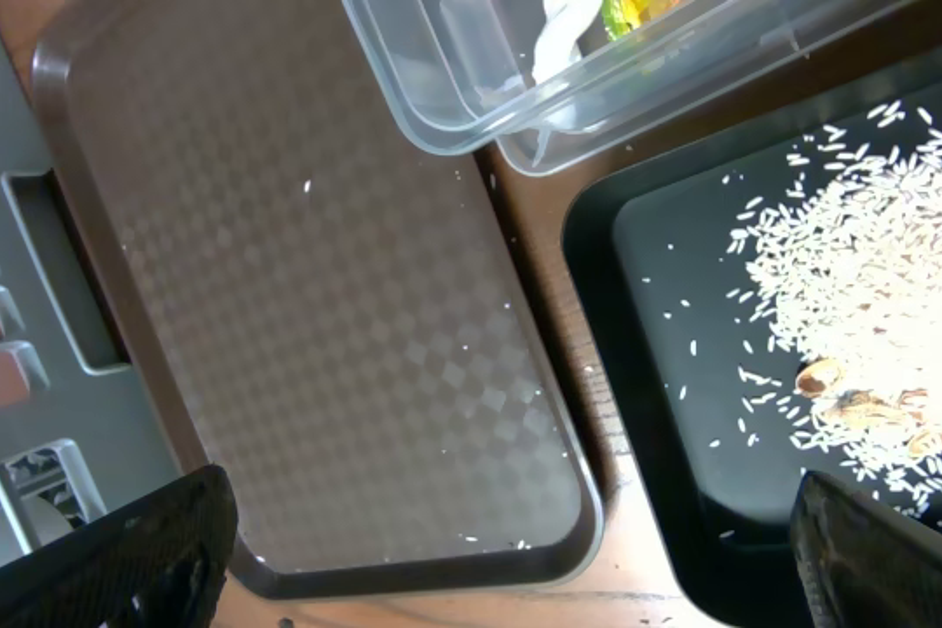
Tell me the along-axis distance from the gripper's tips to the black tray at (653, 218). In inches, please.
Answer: 6.3 inches
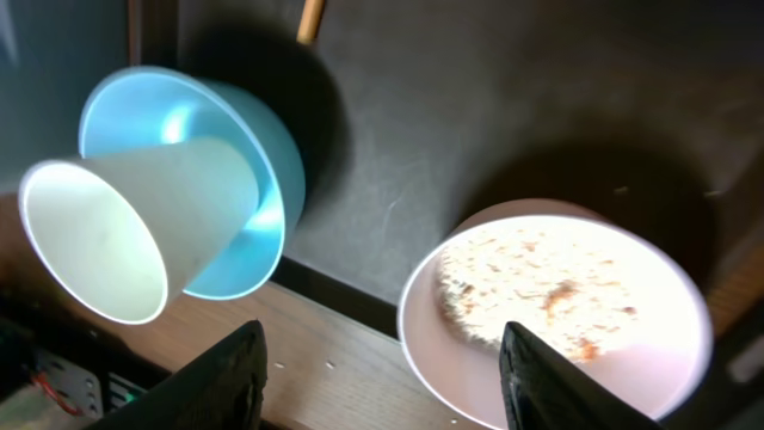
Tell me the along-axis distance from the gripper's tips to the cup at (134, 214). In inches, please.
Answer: 2.5 inches
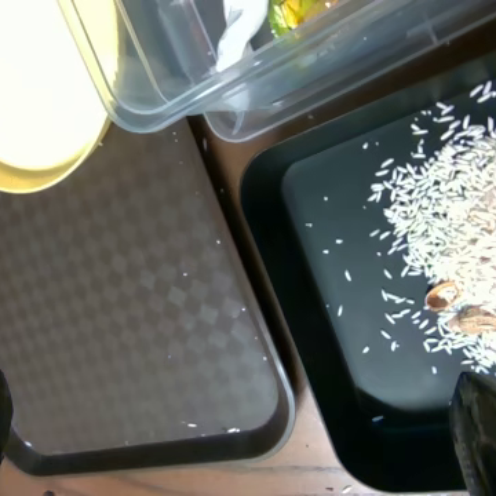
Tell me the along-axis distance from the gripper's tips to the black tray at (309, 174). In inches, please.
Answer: 6.6 inches
